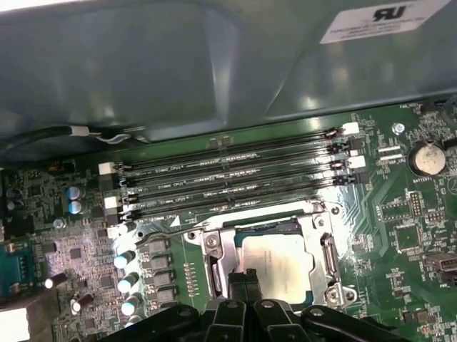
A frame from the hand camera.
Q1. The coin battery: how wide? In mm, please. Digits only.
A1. 23

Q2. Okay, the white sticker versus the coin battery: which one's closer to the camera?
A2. white sticker

